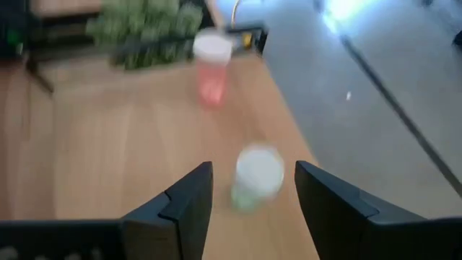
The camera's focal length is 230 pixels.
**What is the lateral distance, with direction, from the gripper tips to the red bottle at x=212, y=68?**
left 2.8 cm

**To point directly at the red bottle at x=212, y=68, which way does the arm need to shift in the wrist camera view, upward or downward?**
up

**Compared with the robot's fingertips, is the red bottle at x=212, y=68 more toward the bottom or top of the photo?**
top

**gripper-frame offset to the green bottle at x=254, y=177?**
left 0.1 cm, then down 0.9 cm, then forward 0.9 cm

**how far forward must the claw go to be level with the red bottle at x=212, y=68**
8.7 cm

